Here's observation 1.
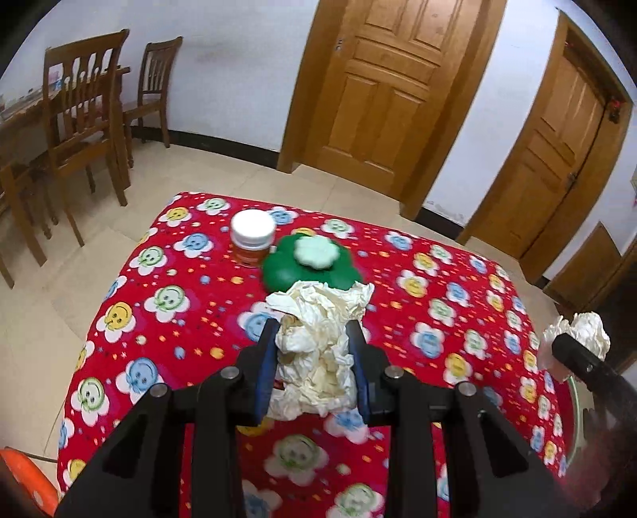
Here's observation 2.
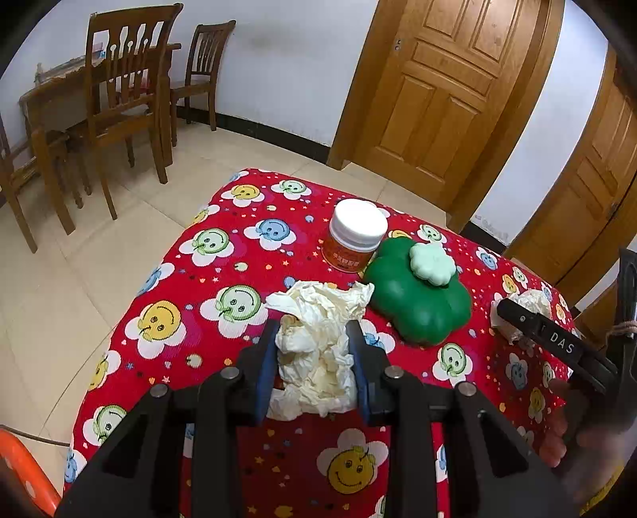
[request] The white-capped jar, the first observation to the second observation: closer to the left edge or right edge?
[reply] right edge
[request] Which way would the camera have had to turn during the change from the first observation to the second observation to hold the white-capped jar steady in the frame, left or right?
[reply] right
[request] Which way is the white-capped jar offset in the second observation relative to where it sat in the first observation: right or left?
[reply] right
